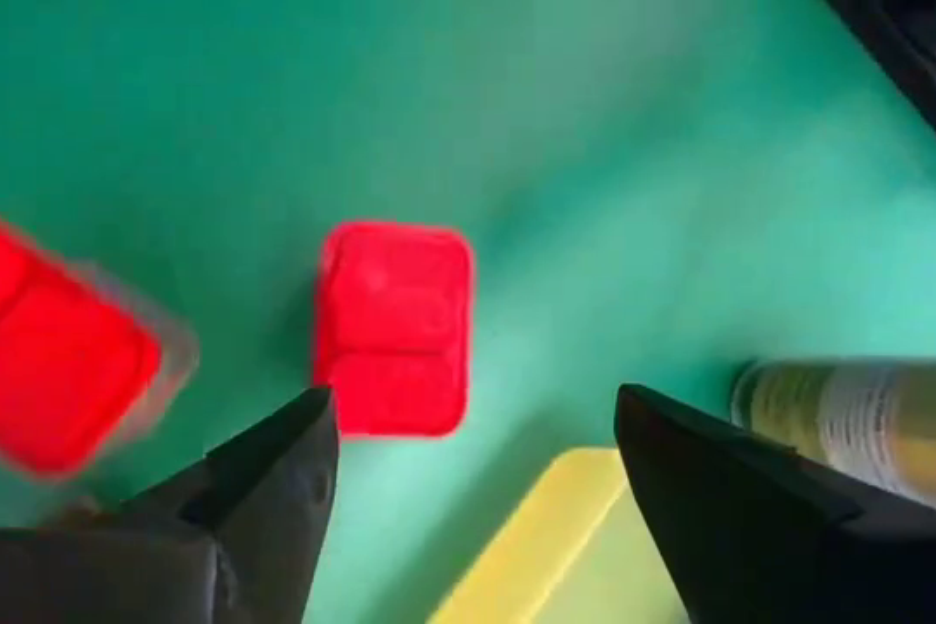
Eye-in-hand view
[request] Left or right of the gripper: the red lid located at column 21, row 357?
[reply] left
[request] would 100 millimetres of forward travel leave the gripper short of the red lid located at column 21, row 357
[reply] no
